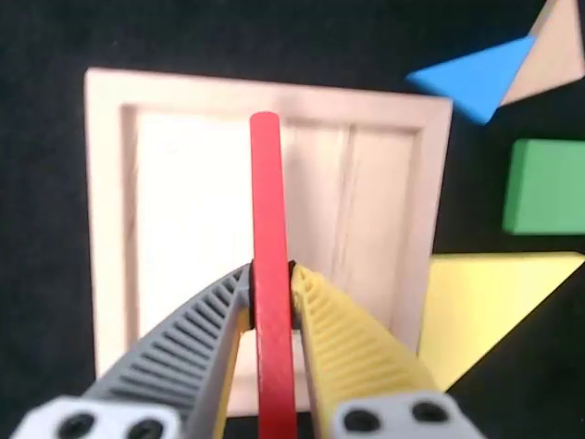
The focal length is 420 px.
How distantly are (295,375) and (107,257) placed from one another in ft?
0.280

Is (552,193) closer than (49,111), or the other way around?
(49,111)

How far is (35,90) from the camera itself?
0.138 m

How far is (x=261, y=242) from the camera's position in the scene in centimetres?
12.0

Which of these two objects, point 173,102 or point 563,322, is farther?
point 563,322

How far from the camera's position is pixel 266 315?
11.5 centimetres

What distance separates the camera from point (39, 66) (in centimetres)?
13.7

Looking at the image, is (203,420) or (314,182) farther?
(314,182)

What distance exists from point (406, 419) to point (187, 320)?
0.177ft

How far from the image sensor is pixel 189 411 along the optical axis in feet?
0.251

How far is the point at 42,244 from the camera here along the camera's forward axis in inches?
5.81

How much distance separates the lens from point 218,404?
0.090 m

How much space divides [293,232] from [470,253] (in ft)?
0.246

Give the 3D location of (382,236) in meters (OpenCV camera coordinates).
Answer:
(0.035, 0.007, 0.166)

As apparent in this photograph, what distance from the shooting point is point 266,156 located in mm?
125

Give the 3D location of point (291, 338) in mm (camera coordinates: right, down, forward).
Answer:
(0, 32, 113)

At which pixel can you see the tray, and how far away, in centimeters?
(105, 181), 14.4 centimeters

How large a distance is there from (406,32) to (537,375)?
15.9cm
